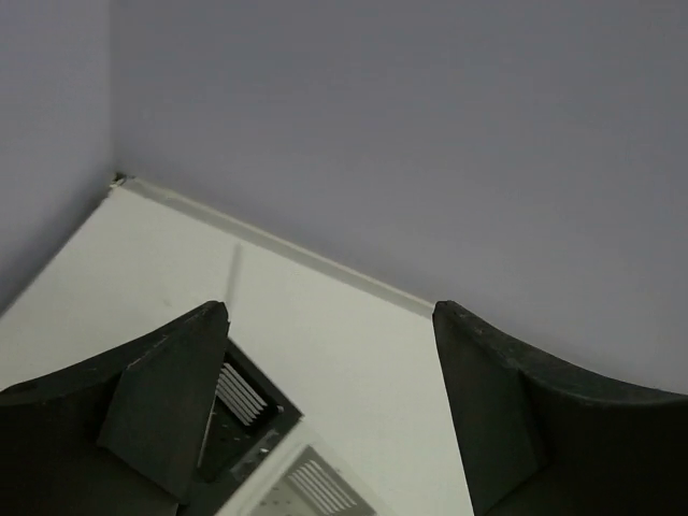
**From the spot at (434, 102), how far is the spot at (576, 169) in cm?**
17.5 centimeters.

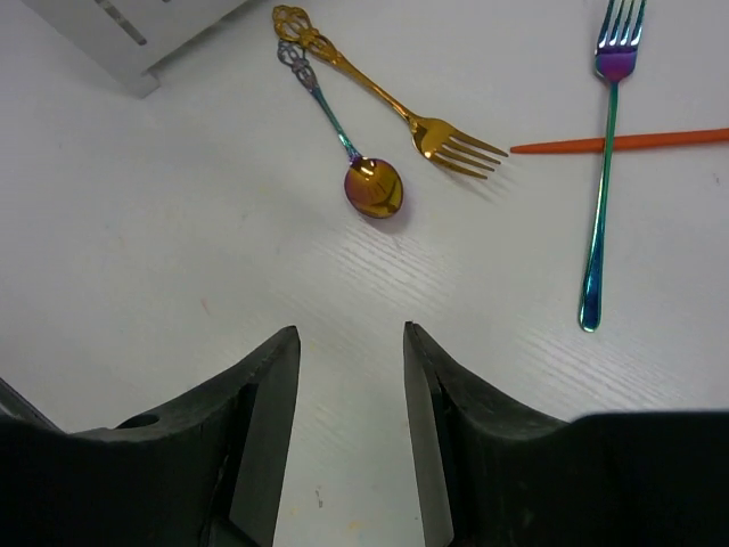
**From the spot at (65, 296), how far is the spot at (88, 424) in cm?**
9.2 centimeters.

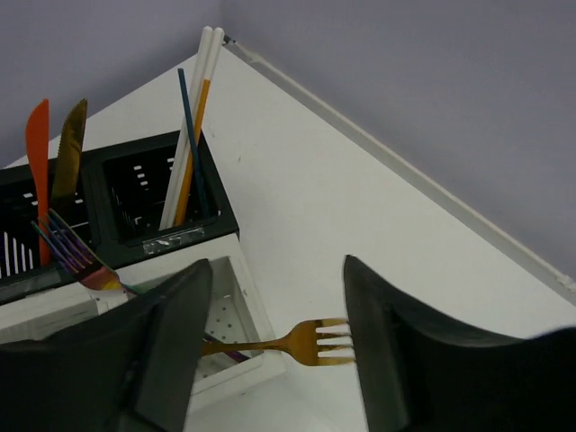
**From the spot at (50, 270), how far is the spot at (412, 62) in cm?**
41.1 centimeters.

